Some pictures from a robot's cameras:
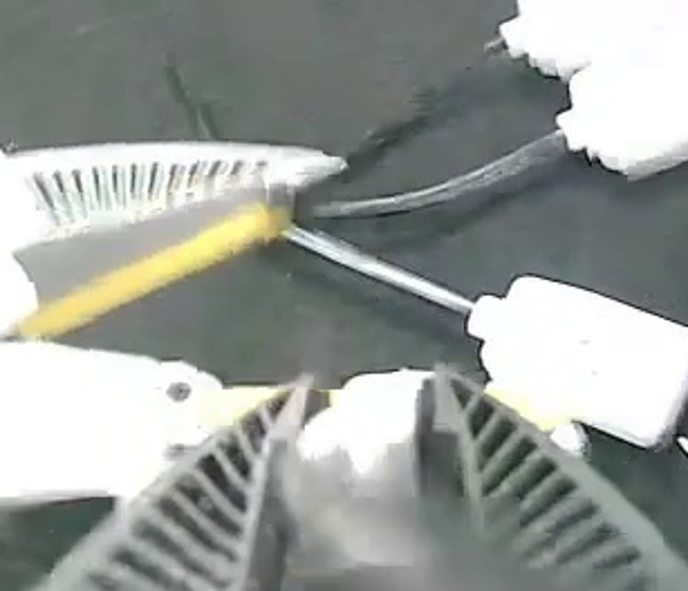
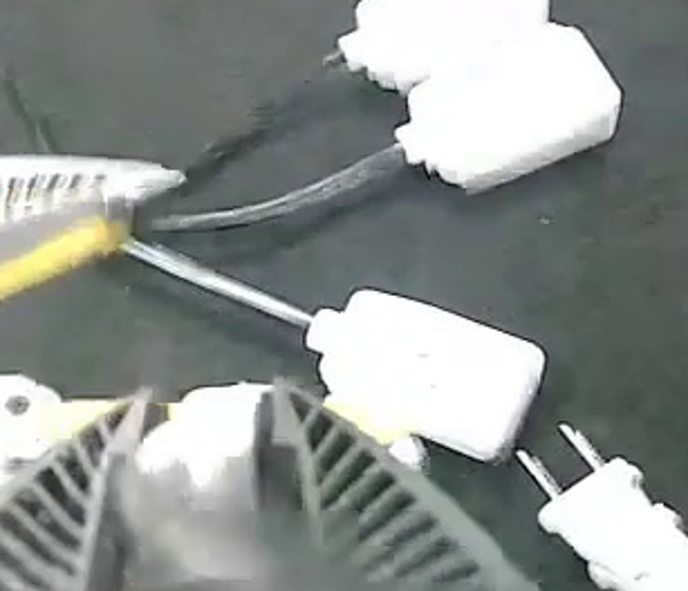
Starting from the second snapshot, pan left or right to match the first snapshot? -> left
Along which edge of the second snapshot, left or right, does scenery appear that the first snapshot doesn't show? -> right
